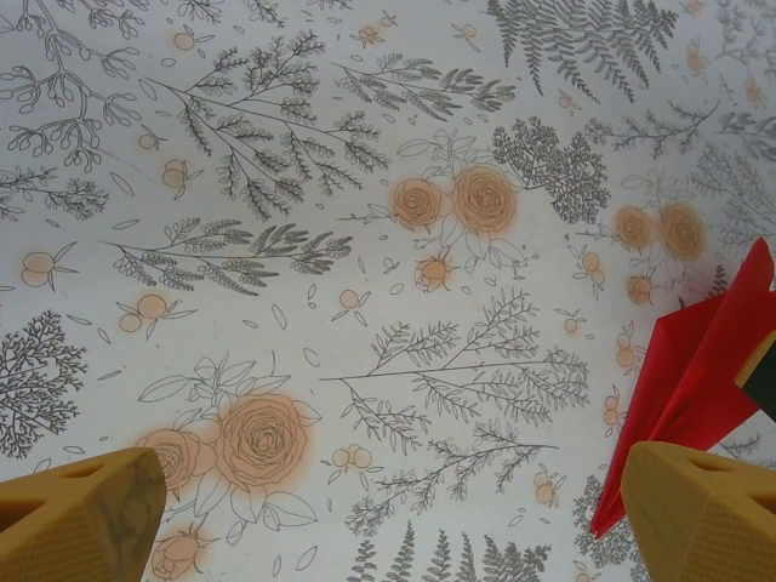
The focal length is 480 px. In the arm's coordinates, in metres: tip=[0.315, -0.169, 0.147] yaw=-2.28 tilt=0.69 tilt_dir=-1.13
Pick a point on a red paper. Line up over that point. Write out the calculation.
Red paper: at (688, 403)
Going straight down, the gripper lands at: (298, 415)
Gap right in the picture ≈ 0.218 m
Gap up in the picture ≈ 0.000 m
Picture right, in the arm's axes = (cos(yaw), sin(yaw)) = (cos(-2.28), sin(-2.28)) = (-0.651, -0.759)
Picture up, in the arm's axes = (-sin(yaw), cos(yaw)) = (0.759, -0.651)
Move = gap right × picture right + gap up × picture up = 0.218 × (-0.651, -0.759) + 0.000 × (0.759, -0.651) = (-0.142, -0.165) m
New position = tip + move = (0.315, -0.169) + (-0.142, -0.165) = (0.173, -0.334) m
Length of the move = √((-0.142)² + (-0.165)²) = 0.218 m
Lined up already (within 0.02 m)? 0.218 ≥ 0.02, so no
